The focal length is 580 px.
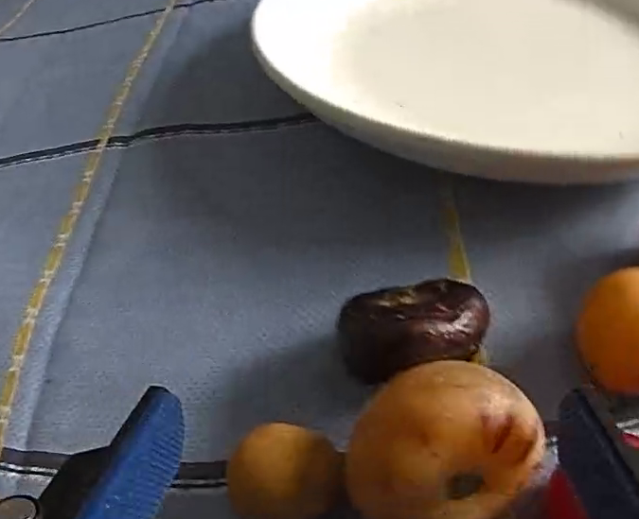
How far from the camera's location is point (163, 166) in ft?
0.823

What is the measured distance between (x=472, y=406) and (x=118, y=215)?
0.172 m

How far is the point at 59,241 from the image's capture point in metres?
0.227

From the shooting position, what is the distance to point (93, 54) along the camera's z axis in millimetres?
346

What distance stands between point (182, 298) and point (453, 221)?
0.330 feet

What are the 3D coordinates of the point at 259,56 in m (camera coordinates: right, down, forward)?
(-0.026, -0.084, 0.229)

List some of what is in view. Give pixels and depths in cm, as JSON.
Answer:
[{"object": "yellow-brown fruit", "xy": [444, 465], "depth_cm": 11.3}, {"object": "dark fruit", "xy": [411, 328], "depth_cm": 14.7}, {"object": "plate", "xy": [510, 59], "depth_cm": 26.7}]

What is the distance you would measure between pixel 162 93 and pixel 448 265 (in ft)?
0.616

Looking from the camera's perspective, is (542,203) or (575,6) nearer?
(542,203)

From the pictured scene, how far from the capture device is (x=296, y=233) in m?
0.213

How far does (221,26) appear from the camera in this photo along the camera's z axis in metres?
0.344

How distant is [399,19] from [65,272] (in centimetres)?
22.1

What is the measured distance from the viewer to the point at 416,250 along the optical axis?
200 mm

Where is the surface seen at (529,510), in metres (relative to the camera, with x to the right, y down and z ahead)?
(0.053, 0.065, 0.133)

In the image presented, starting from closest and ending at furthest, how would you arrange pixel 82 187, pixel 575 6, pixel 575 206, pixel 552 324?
pixel 552 324 < pixel 575 206 < pixel 82 187 < pixel 575 6

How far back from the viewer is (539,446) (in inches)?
4.78

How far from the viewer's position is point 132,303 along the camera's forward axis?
20.0 centimetres

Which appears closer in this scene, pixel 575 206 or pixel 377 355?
pixel 377 355
